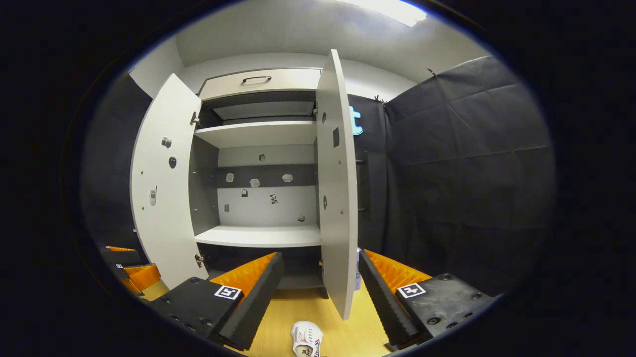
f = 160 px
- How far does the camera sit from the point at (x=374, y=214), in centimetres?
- Maybe 107.0 centimetres.
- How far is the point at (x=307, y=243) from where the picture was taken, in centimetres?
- Maybe 45.8 centimetres.
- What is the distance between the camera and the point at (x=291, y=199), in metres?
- About 0.745 metres from the camera.
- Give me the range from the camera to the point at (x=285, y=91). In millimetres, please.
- Estimated at 500 millimetres.
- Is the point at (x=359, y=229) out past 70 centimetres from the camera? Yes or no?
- yes
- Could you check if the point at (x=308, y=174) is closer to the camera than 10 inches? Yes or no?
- no
